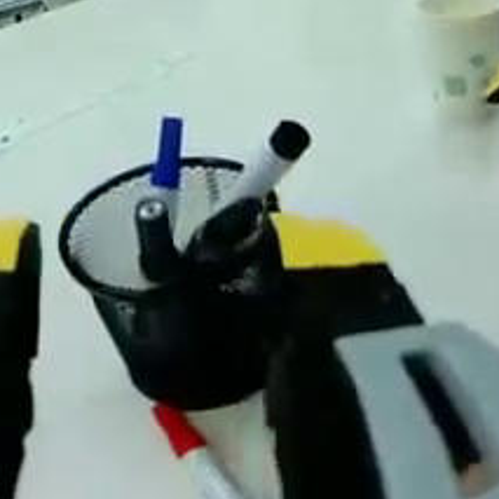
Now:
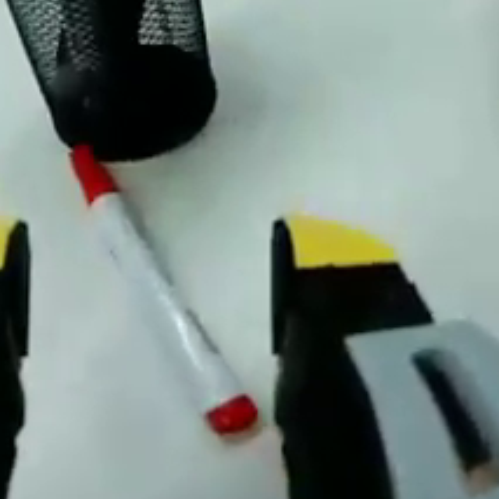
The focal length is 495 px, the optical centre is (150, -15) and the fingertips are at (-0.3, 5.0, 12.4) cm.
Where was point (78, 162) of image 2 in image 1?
[162, 416]
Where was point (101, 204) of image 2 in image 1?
[191, 458]
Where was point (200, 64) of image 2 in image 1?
[271, 303]
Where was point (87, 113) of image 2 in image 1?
[161, 354]
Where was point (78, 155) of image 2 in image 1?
[161, 410]
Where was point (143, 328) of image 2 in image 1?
out of view
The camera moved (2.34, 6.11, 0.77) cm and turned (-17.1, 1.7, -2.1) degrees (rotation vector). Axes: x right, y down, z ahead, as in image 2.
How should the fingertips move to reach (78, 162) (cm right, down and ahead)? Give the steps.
Match in image 1: (162, 416)
Lens distortion: large, but it mostly cancels out here
Without the rotation = (162, 416) rotated by (17.1, -1.7, 2.1) degrees = (136, 205)
Shift in x = 136 - 78 = 58 px
Pixels from centre = 136 - 150 = -14 px
Depth = (focal length × move right - pixels from centre × move ahead) / shift = (495 × 2.34 - (-14) × 0.77) / 58 = (1158.3 - (-10.78)) / 58 = 1169.08 / 58 = 20.2 cm
Right of the camera ≈ -3.1 cm
Down from the camera ≈ 7.7 cm
Offset = (right, down, depth) - fingertips = (-3.1, 7.7, 20.2) - (-0.3, 5.0, 12.4) = (-2.8, 2.7, 7.8) cm
Between the fingers? no
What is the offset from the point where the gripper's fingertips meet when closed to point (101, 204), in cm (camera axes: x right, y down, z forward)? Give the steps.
Match in image 1: (191, 458)
Lens distortion: too large to triangulate
Estimated depth ≈ 17.0 cm
Right of the camera ≈ -1.8 cm
Down from the camera ≈ 8.2 cm
Offset = (right, down, depth) - fingertips = (-1.8, 8.2, 17.0) - (-0.3, 5.0, 12.4) = (-1.5, 3.2, 4.6) cm
Between the fingers? no
